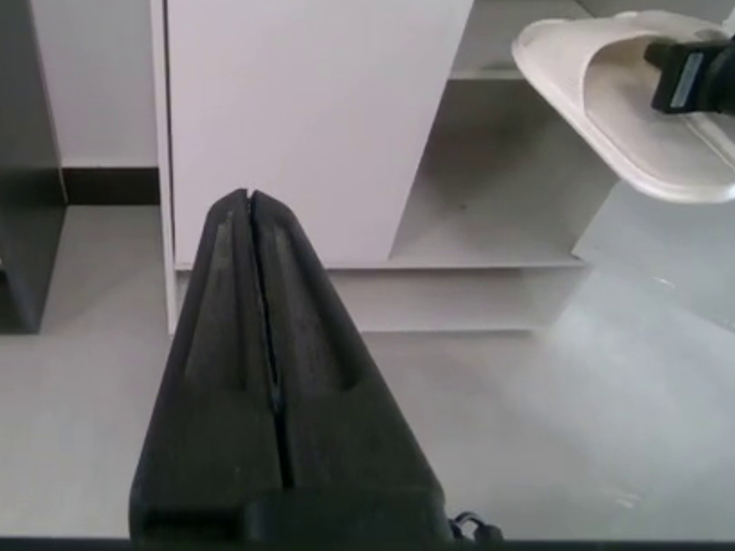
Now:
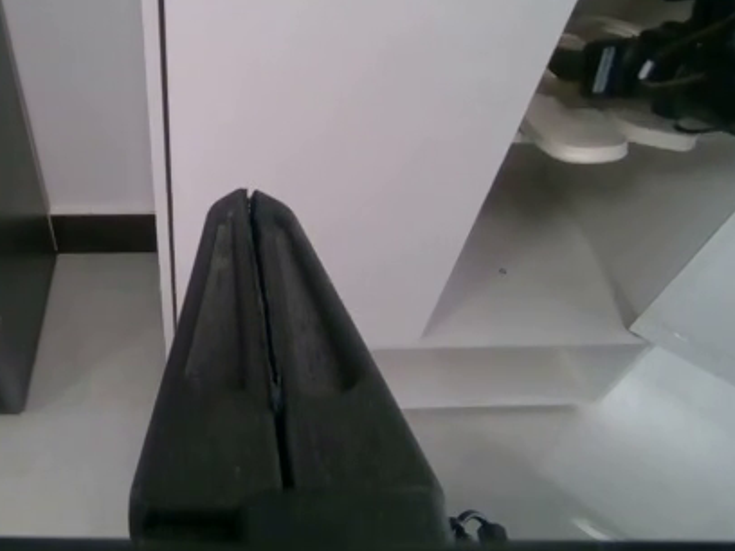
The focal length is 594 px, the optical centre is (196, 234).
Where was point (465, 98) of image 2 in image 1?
[409, 25]
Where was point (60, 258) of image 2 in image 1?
[70, 209]
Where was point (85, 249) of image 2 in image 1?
[93, 202]
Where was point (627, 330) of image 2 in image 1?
[570, 253]
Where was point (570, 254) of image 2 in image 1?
[523, 193]
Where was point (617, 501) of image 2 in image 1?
[564, 409]
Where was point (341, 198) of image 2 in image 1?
[312, 118]
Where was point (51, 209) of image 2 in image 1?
[62, 162]
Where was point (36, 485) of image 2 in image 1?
[51, 393]
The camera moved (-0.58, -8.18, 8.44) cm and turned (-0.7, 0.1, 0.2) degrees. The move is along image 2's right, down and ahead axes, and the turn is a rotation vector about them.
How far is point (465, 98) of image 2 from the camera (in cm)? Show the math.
Match in image 1: (409, 25)
Lens distortion: small
Without the rotation = (409, 25) rotated by (0.7, -0.1, -0.2) degrees = (408, 16)
Disparity in y = 16 - 98 = -82 px
Pixels from centre = 16 - 234 = -218 px
Depth = (focal length × move down - pixels from centre × move ahead) / disparity = (594 × (-8.18) - (-218) × 8.44) / (-82) = (-4858.92 - (-1839.92)) / (-82) = -3019 / (-82) = 36.8 cm
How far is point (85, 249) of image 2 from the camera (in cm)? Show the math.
Match in image 1: (93, 202)
Lens distortion: small
Without the rotation = (93, 202) rotated by (0.7, -0.1, -0.2) degrees = (92, 195)
Disparity in y = 195 - 249 = -54 px
Pixels from centre = 195 - 234 = -39 px
Depth = (focal length × move down - pixels from centre × move ahead) / disparity = (594 × (-8.18) - (-39) × 8.44) / (-54) = (-4858.92 - (-329.16)) / (-54) = -4529.76 / (-54) = 83.9 cm
